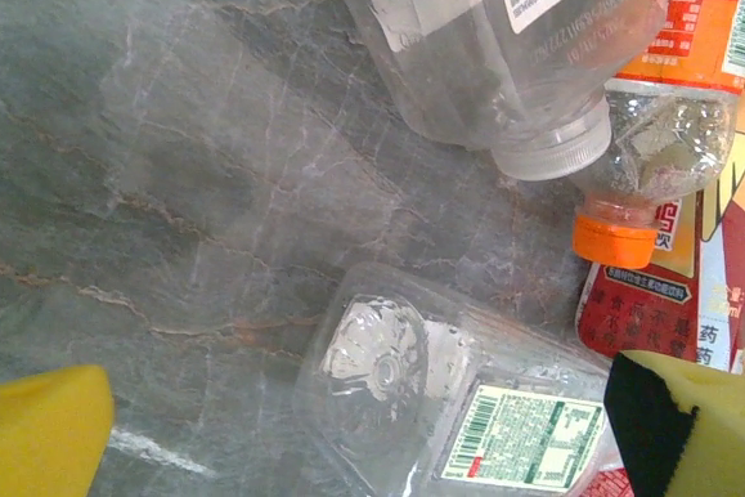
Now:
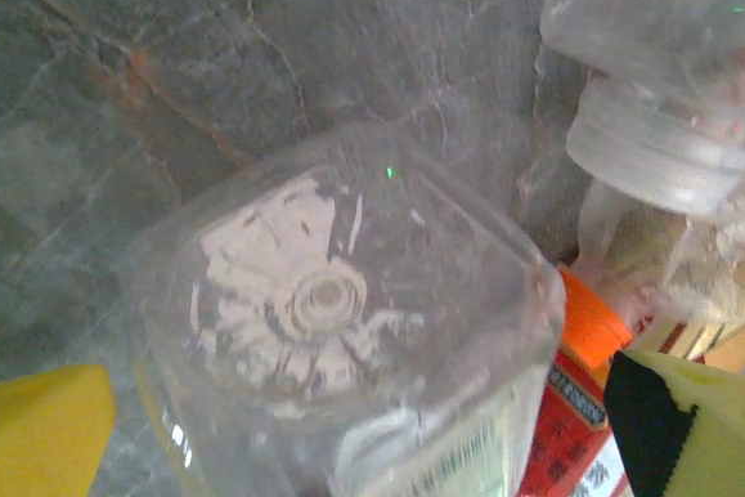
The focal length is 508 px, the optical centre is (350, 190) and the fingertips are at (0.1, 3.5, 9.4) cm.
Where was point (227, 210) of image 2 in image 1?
[323, 355]
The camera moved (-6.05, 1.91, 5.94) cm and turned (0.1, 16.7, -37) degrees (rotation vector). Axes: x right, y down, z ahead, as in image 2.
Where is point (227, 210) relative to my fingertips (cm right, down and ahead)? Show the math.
Match in image 1: (323, 355)
Lens distortion: small
Corrected for the turn = (323, 355) rotated by (-0.1, -16.7, 37) degrees = (72, 268)
Shift in x = 72 - 227 = -155 px
Pixels from centre = 72 - 350 = -278 px
Depth = (focal length * move right - pixels from centre * move ahead) / shift = (508 * (-6.05) - (-278) * 5.94) / (-155) = (-3073.4 - (-1651.32)) / (-155) = -1422.08 / (-155) = 9.2 cm
Right of the camera = (x - centre x) * depth / focal length = (227 - 350) * 9.2 / 508 = -2.2 cm
Down from the camera = (y - centre y) * depth / focal length = (210 - 190) * 9.2 / 508 = 0.4 cm
From the fingertips = (right, down, depth) - fingertips = (-2.2, 0.4, 9.2) - (0.1, 3.5, 9.4) = (-2.3, -3.1, -0.2) cm
Between the fingers? no
